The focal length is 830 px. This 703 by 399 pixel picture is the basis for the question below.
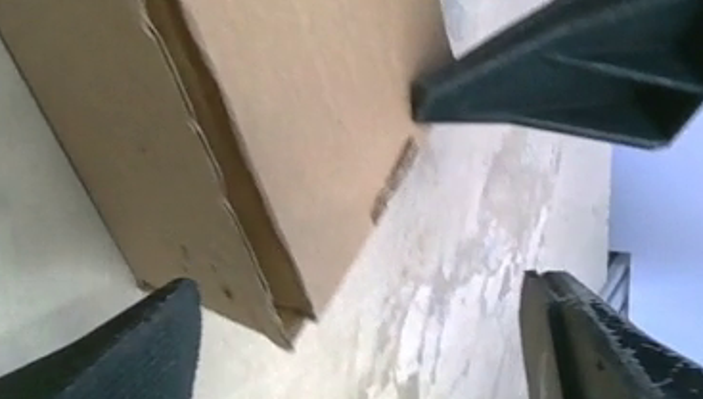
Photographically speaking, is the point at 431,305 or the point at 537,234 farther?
the point at 537,234

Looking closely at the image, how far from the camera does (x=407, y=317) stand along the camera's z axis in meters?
0.34

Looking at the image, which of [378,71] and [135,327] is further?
[378,71]

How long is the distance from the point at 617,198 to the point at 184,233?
64.1 cm

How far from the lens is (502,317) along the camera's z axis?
1.500 ft

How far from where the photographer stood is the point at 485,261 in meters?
0.43

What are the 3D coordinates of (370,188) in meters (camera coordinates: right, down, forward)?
(0.005, -0.003, 0.193)

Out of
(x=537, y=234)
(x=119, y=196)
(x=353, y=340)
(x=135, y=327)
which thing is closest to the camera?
(x=135, y=327)

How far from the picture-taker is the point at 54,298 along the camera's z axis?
18.2 cm

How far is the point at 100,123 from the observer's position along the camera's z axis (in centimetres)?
16.4

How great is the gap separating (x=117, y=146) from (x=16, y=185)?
23 millimetres

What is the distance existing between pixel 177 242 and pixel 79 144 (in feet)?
0.09

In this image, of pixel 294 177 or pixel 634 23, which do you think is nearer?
pixel 294 177

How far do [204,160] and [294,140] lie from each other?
0.77 inches

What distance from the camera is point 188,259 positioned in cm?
18.1

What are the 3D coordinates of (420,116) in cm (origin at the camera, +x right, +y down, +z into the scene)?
(1.8, -2.1, 20.8)

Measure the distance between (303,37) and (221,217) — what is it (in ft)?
0.13

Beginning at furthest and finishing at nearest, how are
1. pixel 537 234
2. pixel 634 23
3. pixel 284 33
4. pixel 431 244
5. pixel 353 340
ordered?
pixel 537 234, pixel 431 244, pixel 353 340, pixel 634 23, pixel 284 33

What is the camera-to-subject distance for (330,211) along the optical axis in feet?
0.58

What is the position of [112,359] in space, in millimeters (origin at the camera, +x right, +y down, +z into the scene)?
(-30, 20, 107)

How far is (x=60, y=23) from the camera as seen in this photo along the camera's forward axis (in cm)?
14.9

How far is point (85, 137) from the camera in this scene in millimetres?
170

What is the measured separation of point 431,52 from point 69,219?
9.8cm
